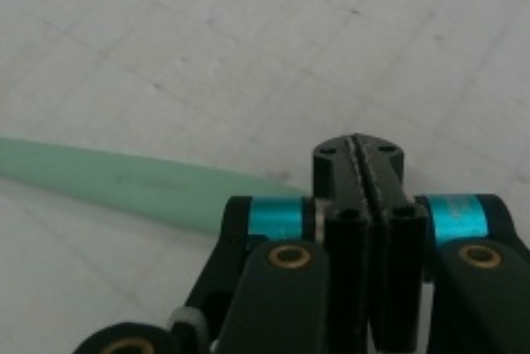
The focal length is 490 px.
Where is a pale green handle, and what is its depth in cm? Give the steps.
Position in the image: (177, 192)
Opposite edges: (118, 208), (128, 157)
Apparent span = sqrt((128 - 118)^2 + (208 - 157)^2) = 52 px
Physical span: about 1.4 cm
Depth = focal length * physical span / apparent span = 490 * 1.4 / 52 = 13.2 cm
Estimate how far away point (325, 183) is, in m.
0.094
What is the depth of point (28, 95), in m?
0.147
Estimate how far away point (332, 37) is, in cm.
13.7
